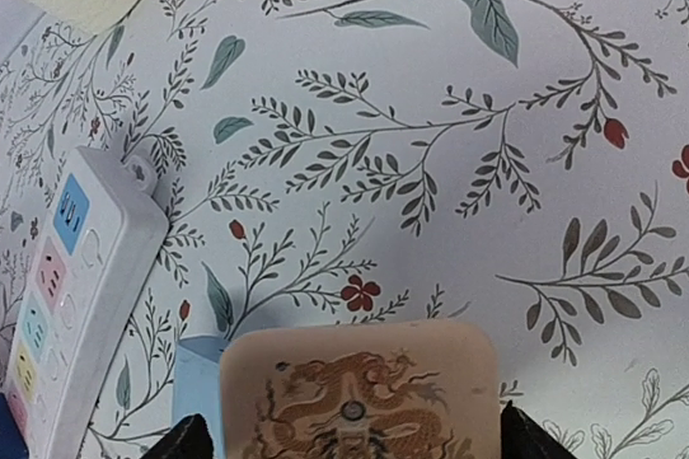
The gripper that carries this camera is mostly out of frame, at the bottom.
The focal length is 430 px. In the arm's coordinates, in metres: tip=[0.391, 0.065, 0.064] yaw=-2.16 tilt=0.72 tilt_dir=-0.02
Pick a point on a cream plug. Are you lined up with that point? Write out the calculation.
Cream plug: pixel (357, 417)
Where the gripper would land, going straight down: (352, 438)
Offset right in the image ≈ 0.009 m
Offset up in the image ≈ 0.012 m
Image right, in the arm's axes = (cos(yaw), sin(yaw)) = (cos(-2.16), sin(-2.16)) = (-0.556, -0.831)
Image up, in the arm's axes = (-sin(yaw), cos(yaw)) = (0.831, -0.556)
Move = offset right · image right + offset up · image up = 0.009 · (-0.556, -0.831) + 0.012 · (0.831, -0.556) = (0.005, -0.014) m
Target = tip + move = (0.391, 0.065) + (0.005, -0.014) = (0.396, 0.051) m
Length of the move = √(0.005² + (-0.014)²) = 0.015 m
Lined up (within 0.02 m)? 0.015 < 0.02, so yes
